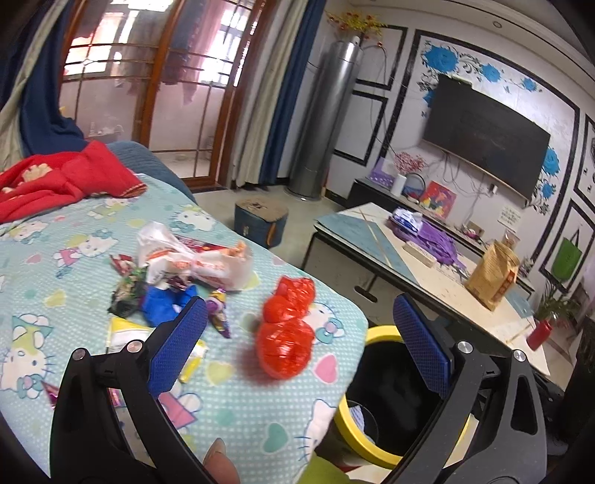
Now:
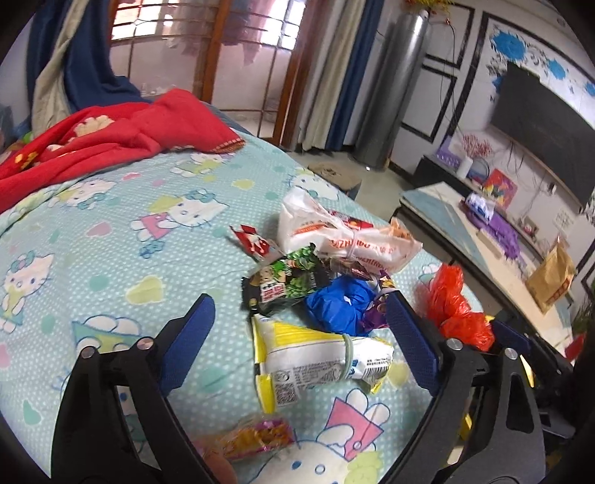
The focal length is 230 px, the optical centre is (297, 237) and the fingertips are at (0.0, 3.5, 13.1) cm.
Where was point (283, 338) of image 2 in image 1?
[115, 327]
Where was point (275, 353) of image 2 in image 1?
[111, 338]
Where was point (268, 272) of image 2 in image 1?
[123, 285]
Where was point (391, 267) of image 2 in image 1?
[230, 283]
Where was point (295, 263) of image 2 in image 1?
[137, 278]
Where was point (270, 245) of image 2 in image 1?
[132, 268]
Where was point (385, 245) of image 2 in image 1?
[219, 263]
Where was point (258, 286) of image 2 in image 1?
[116, 295]
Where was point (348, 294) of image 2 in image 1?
[179, 303]
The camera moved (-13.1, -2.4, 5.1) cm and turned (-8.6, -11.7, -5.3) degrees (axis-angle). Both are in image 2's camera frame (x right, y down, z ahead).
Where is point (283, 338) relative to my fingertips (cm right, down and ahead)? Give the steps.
Same point in image 1: (115, 327)
Lens distortion: too large to triangulate
Depth by eye ~ 14.4 cm
Right of the camera ~ -0.9 cm
Down from the camera ~ 6.8 cm
Offset = (right, down, depth) - fingertips = (-0.9, 6.8, 14.4) - (0.0, 3.5, 13.1) = (-0.9, 3.3, 1.3) cm
Between the fingers? no
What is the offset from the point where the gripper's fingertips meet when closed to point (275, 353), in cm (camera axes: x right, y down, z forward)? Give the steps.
Same point in image 1: (111, 338)
Lens distortion: too large to triangulate
Depth by eye ~ 13.9 cm
Right of the camera ~ -1.4 cm
Down from the camera ~ 7.8 cm
Offset = (right, down, depth) - fingertips = (-1.4, 7.8, 13.9) - (0.0, 3.5, 13.1) = (-1.4, 4.3, 0.8) cm
Between the fingers? no
